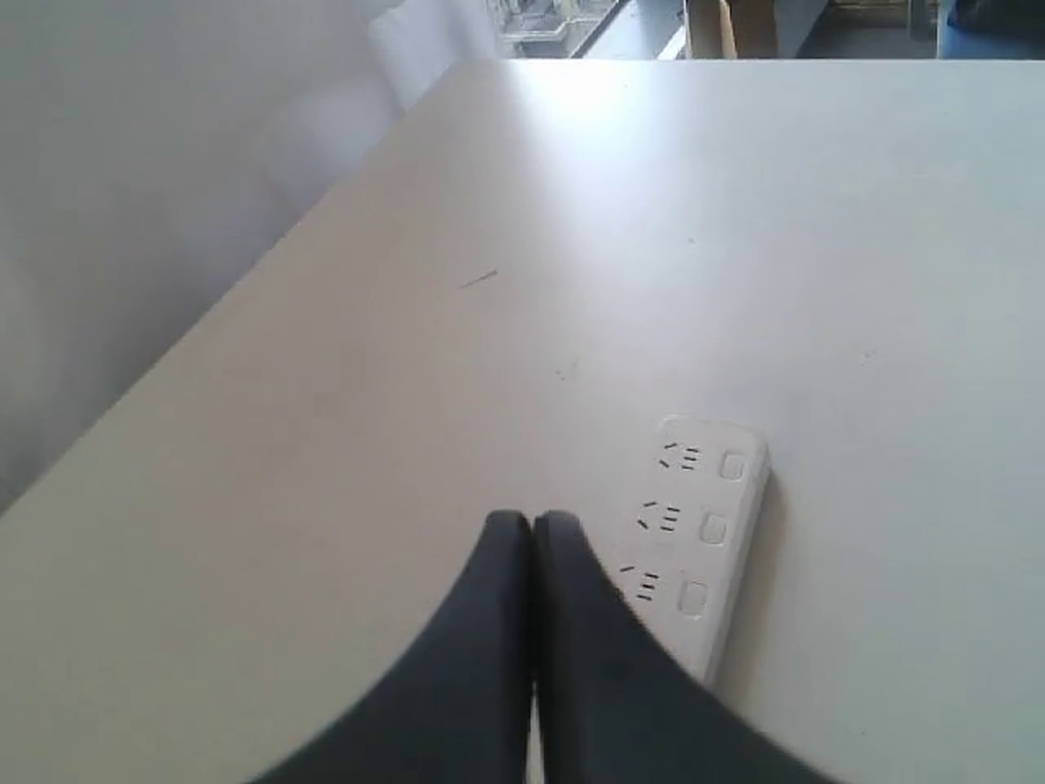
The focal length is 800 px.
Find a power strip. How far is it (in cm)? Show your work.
Position in the image: (683, 543)
Edge pixels: (621, 529), (743, 561)
Size in the image = sqrt((743 - 621)^2 + (561 - 529)^2) = 126 px
True size ≈ 7.0 cm
Distance from the camera = focal length * true size / size in the image = 800 * 7.0 / 126 = 44.4 cm
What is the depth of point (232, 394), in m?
0.67
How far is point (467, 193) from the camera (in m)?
0.78
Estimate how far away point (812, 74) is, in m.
0.74
